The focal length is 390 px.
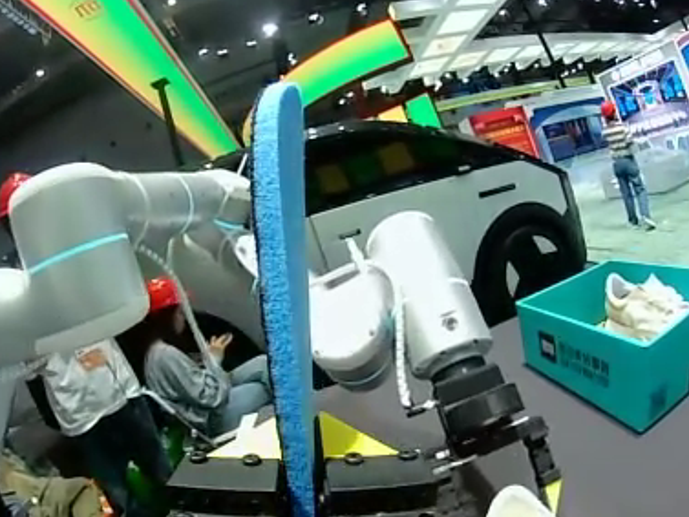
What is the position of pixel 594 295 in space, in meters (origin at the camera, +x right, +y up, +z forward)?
(0.583, -0.076, 0.760)

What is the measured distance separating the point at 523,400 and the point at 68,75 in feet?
19.867

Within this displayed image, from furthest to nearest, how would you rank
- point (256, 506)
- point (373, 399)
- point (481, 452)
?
point (373, 399), point (481, 452), point (256, 506)

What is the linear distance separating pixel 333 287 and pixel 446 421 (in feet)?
0.574

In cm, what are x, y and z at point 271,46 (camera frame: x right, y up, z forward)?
(-104.9, 330.6, 530.7)

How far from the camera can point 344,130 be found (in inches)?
109.33

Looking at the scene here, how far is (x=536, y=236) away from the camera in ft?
9.416

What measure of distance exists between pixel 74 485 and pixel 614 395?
2.076 m

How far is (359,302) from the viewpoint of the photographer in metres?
0.388

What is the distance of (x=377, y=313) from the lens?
390mm

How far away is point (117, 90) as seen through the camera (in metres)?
4.678

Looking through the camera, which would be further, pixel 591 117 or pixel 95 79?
pixel 591 117

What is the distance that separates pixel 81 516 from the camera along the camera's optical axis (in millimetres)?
1158

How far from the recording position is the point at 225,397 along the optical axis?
5.573 feet

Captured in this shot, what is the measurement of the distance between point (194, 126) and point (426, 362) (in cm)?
561.4

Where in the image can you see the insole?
[284,313]

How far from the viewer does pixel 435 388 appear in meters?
0.363

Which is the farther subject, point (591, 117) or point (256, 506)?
point (591, 117)
